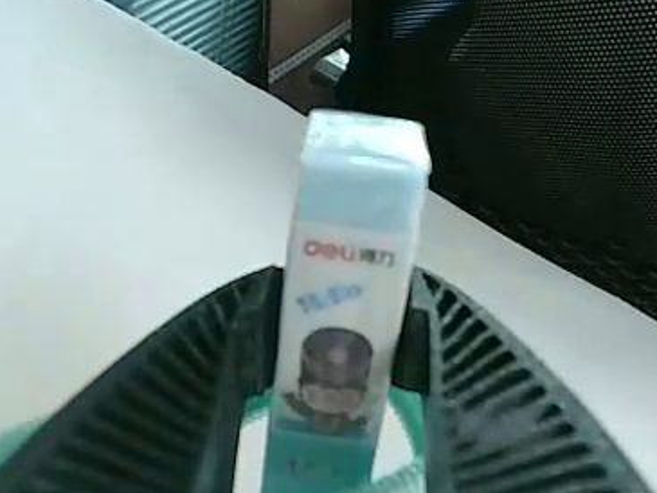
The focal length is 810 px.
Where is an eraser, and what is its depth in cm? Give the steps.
Pixel: (330, 448)
Edges: (281, 307), (400, 324)
Size in pixels = sqrt((400 - 281)^2 + (324 - 307)^2) = 120 px
Actual size: about 1.8 cm
Depth = focal length * actual size / size in pixels = 810 * 1.8 / 120 = 12.2 cm
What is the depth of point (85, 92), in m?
0.478
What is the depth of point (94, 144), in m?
0.451
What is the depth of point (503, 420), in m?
0.096
